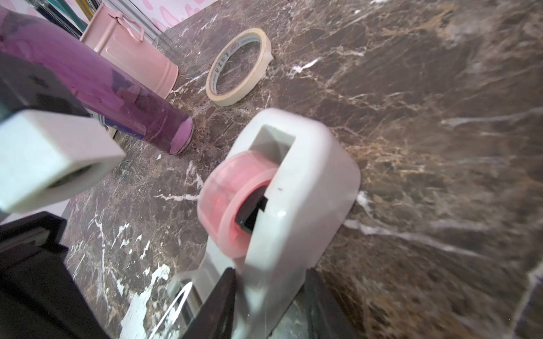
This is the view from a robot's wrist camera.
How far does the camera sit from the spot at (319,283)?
approx. 81 mm

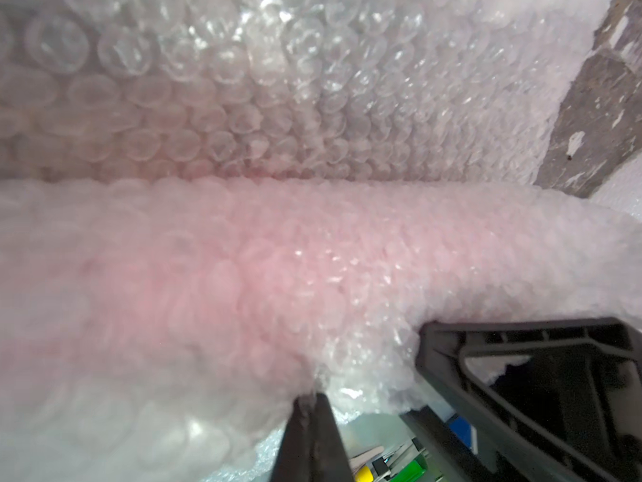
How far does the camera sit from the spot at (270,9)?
approx. 80 mm

